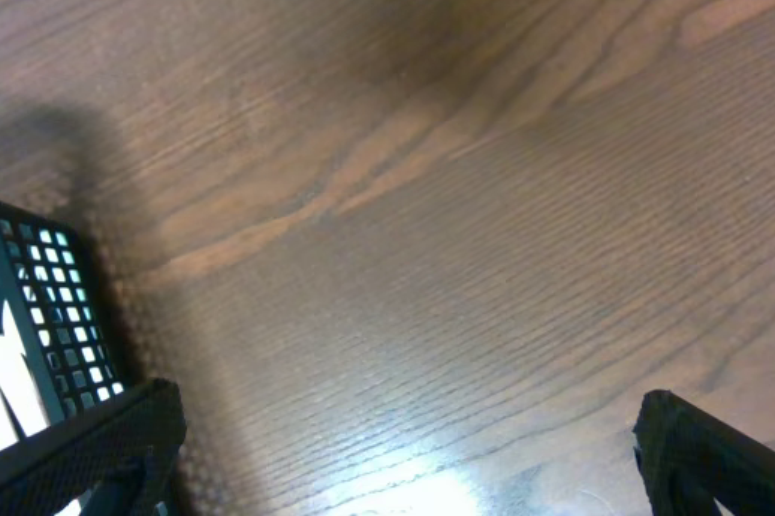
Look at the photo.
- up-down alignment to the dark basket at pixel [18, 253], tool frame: down 3.6 cm
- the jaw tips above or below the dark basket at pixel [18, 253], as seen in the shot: below
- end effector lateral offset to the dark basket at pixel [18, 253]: left 20.1 cm
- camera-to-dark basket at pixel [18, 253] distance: 24.8 cm
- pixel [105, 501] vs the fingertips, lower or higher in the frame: lower
